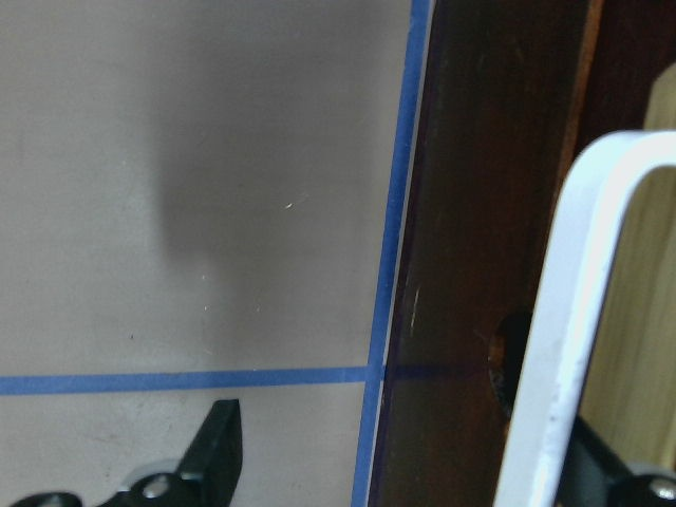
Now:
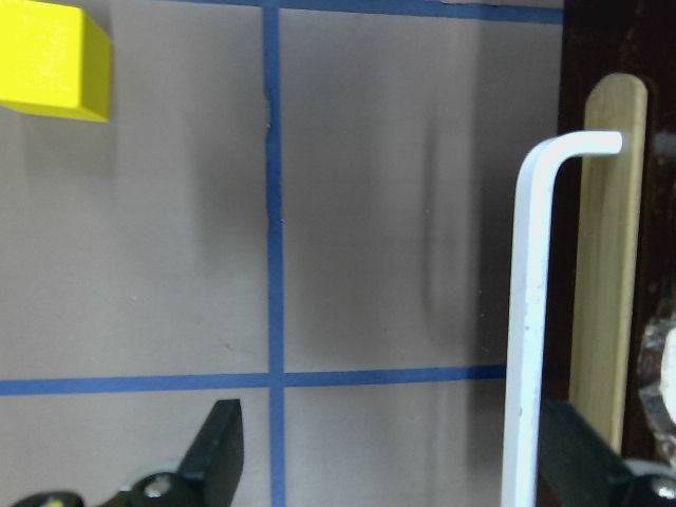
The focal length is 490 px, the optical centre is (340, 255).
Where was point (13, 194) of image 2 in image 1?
out of view
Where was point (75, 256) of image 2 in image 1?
out of view
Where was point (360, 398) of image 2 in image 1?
[18, 414]
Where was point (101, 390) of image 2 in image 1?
out of view
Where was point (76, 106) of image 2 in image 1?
out of view
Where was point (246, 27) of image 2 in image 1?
out of view
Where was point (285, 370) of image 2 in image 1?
out of view
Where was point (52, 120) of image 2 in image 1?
out of view
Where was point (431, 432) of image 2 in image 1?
[128, 457]
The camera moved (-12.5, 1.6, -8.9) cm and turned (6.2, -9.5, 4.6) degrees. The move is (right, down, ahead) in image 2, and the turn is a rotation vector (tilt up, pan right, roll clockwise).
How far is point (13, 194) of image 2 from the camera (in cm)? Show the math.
In image 1: out of view, so can't triangulate
Estimated depth ≈ 29.9 cm
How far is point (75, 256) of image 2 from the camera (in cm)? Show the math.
In image 1: out of view, so can't triangulate
Estimated depth ≈ 30.8 cm
